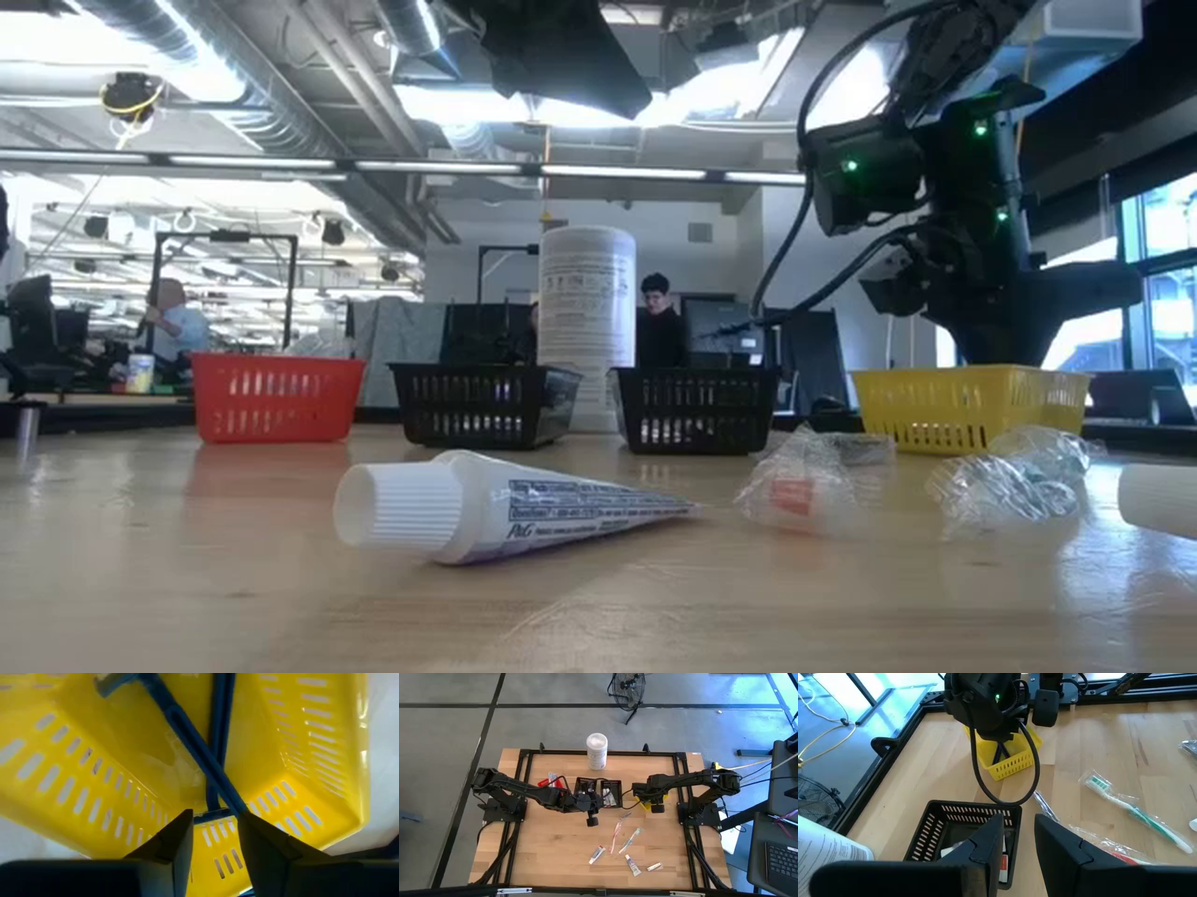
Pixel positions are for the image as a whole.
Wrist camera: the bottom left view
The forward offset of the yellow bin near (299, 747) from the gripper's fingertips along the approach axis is 2 centimeters.
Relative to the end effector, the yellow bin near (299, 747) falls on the right.
